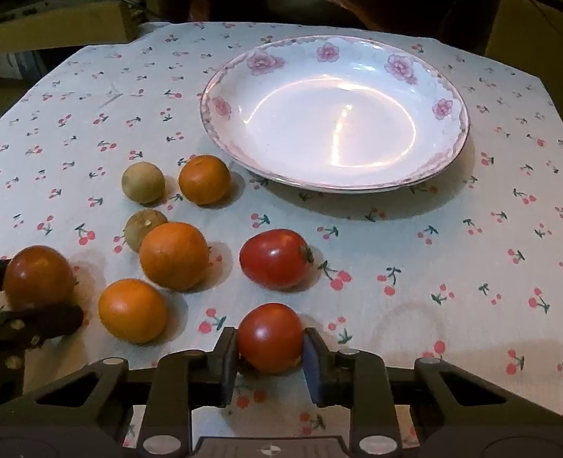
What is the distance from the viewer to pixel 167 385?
7.6 cm

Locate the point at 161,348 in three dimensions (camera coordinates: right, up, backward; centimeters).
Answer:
(-6.0, -5.9, -16.9)

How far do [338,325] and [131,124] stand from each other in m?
0.226

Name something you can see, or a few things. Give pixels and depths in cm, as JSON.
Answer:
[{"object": "plate", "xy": [215, 126], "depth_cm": 22.6}, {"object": "desk", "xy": [493, 295], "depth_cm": 17.7}, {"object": "smaller red tomato", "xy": [270, 337], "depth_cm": 12.8}]

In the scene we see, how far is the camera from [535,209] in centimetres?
21.1

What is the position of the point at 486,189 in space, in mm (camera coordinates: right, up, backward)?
(140, 28, -224)

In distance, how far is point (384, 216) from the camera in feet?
0.700

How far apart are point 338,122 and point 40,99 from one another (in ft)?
1.020

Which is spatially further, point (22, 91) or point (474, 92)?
point (22, 91)

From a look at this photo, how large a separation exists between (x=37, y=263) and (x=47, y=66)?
0.655 m

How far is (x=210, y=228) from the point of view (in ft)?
0.701

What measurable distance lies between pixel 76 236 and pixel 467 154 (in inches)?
10.97

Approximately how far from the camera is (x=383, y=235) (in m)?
0.205

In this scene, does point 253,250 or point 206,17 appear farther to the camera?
point 206,17

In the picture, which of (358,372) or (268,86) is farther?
(268,86)

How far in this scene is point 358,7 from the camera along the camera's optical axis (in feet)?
1.214

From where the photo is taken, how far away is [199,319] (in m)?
0.179

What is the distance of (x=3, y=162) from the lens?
0.857 feet
